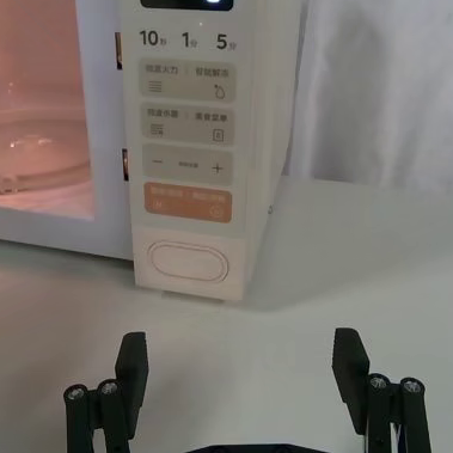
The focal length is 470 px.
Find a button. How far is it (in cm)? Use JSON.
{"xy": [184, 261], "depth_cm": 32.6}
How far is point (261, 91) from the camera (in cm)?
27.6
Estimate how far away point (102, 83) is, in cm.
28.5
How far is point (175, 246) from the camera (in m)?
0.323
